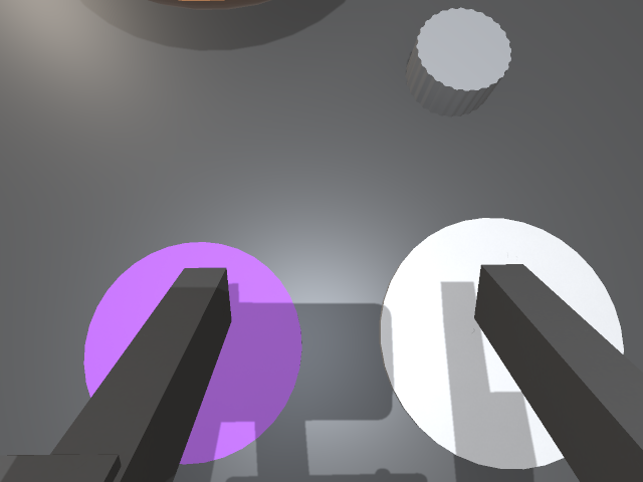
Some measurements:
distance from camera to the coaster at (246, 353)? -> about 17.6cm
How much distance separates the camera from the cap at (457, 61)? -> about 19.0cm
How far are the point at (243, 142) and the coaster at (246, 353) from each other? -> about 9.6cm
